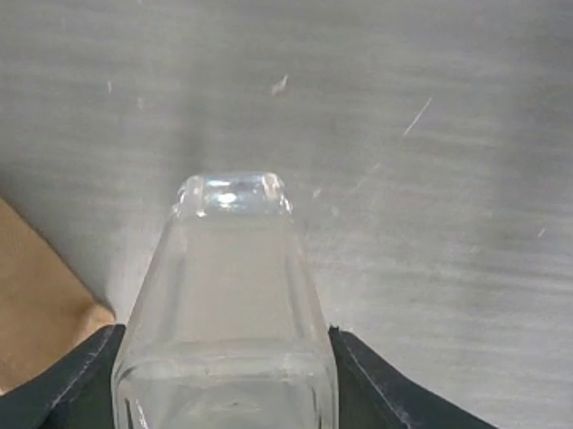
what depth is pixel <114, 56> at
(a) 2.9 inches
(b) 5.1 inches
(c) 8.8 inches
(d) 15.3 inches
d
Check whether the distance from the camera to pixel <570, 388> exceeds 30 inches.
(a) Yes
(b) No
b
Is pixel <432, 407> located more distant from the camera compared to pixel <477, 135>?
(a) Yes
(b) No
b
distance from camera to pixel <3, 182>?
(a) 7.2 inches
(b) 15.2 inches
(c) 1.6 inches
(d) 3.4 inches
b
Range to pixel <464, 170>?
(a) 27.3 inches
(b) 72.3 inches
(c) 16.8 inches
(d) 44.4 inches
c
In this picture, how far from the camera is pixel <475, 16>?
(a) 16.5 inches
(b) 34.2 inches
a
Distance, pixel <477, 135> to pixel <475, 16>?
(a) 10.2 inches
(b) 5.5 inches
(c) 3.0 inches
c
